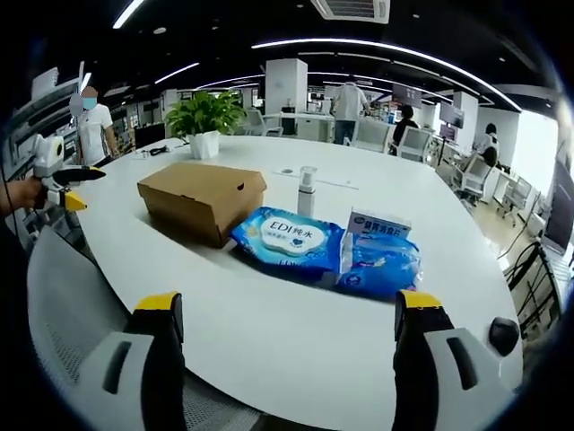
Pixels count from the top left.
- Camera-to-surface at x=330, y=82 range? Tell me briefly.
- 552.5 cm from the camera.
- Depth comparison between the surface at x=299, y=264 and the surface at x=186, y=166: which is farther? Tell me briefly.
- The more distant is the surface at x=186, y=166.
- How far away does the surface at x=378, y=245 sit from the point where this was shot? Tell me briefly.
- Roughly 25.3 cm from the viewpoint.
- For my depth test, please say which of the surface at x=360, y=57 and the surface at x=256, y=328 is the farther object. Tell me briefly.
- The more distant is the surface at x=360, y=57.
- Find the depth of the surface at x=295, y=109. Tell me briefly.
- About 514.4 cm.
- What's the distance between the surface at x=299, y=264 and the surface at x=330, y=82? Tell me briefly.
- About 726.2 cm apart.
